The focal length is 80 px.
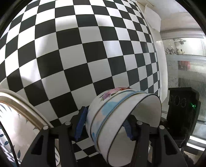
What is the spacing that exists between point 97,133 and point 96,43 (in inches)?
5.75

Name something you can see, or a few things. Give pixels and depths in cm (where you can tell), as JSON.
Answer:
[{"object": "black-and-white checkered tablecloth", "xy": [77, 51], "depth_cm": 12.0}, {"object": "frosted glass panel", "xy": [186, 64]}]

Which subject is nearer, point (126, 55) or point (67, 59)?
point (67, 59)

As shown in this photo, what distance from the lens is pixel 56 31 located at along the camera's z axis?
0.095 m

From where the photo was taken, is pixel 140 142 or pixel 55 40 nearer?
pixel 140 142

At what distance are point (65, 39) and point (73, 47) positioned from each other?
0.022 meters

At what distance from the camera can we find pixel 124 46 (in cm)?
16.5

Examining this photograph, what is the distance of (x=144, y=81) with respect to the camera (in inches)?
8.38

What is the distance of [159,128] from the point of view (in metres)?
0.063

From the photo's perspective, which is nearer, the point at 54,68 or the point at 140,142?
the point at 140,142

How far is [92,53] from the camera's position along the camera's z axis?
0.133m

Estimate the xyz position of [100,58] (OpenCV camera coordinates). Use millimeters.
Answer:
(-5, -55, 142)

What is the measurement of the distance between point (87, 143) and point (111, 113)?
0.463ft

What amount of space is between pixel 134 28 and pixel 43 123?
30.2 centimetres

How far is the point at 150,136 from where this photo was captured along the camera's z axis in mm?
62

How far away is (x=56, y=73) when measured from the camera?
0.362 feet

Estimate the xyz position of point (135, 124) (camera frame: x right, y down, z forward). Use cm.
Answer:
(3.6, 4.2, 7.8)

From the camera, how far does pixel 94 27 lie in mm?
125
